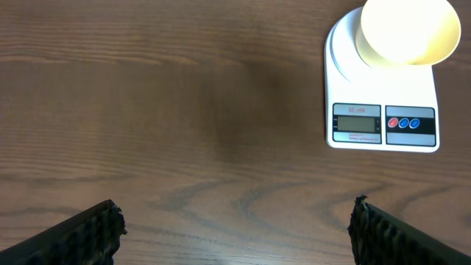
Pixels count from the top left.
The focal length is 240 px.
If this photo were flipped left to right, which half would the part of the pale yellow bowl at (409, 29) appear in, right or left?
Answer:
left
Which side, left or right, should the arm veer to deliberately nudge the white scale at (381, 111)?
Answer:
right
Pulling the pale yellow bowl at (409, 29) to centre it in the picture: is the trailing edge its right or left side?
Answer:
right
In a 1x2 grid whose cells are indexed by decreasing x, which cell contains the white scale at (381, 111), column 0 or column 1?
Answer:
column 0
